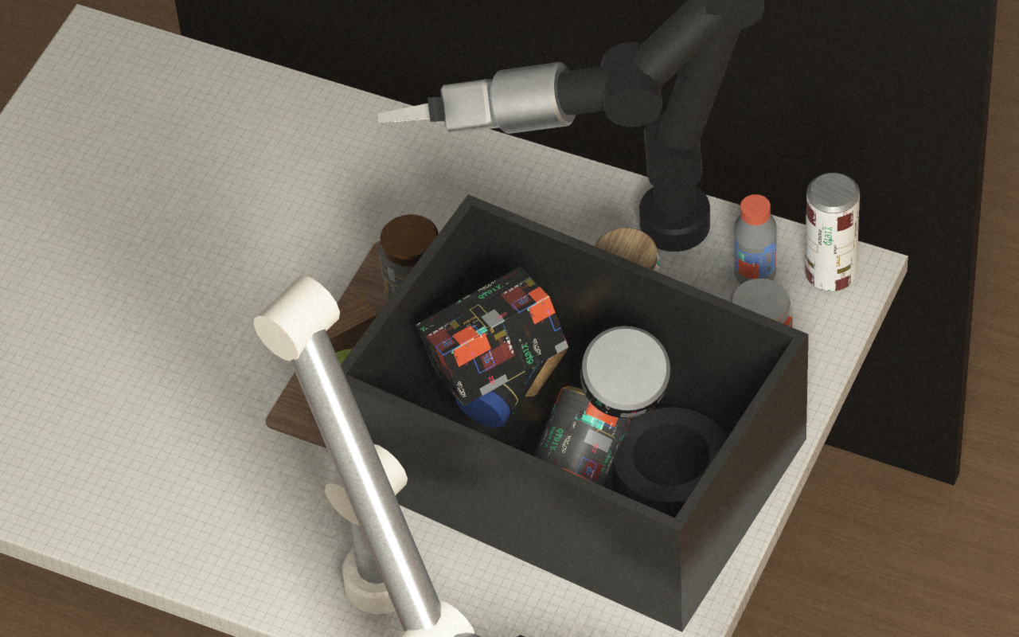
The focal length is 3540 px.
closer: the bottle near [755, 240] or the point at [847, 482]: The bottle near [755, 240].
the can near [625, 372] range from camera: 340 cm.
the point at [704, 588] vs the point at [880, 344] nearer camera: The point at [704, 588].
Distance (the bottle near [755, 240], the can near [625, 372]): 28 cm.
